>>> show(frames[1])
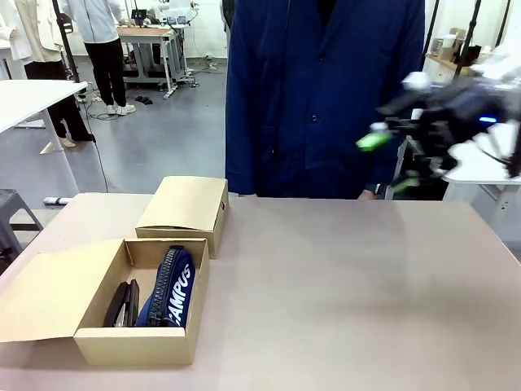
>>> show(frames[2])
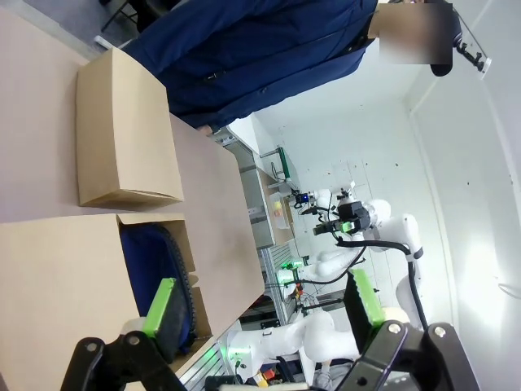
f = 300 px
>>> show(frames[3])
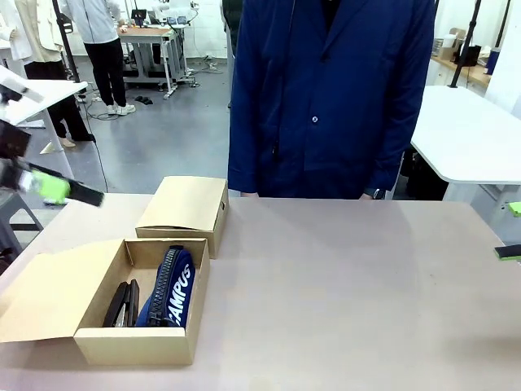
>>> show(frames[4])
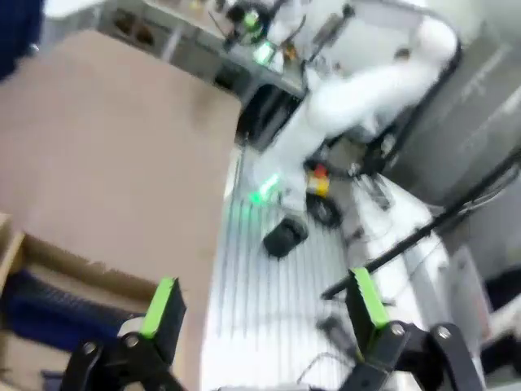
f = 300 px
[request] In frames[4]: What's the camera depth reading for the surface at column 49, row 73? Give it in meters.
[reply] 0.55 m
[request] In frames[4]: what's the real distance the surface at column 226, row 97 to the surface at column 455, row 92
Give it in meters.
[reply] 2.42 m
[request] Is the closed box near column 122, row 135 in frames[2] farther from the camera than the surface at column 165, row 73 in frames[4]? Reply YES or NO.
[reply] NO
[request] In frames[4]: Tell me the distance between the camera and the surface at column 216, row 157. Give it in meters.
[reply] 0.71 m
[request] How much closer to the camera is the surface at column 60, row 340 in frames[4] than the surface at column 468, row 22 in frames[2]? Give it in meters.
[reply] 1.52 m
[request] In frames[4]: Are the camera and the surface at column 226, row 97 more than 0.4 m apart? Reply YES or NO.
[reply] YES
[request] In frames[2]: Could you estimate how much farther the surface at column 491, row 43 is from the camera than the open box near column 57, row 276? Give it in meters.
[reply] 1.38 m
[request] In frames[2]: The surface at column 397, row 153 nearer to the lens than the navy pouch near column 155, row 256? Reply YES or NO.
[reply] NO
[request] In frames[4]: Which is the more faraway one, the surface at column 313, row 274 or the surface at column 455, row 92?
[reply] the surface at column 455, row 92
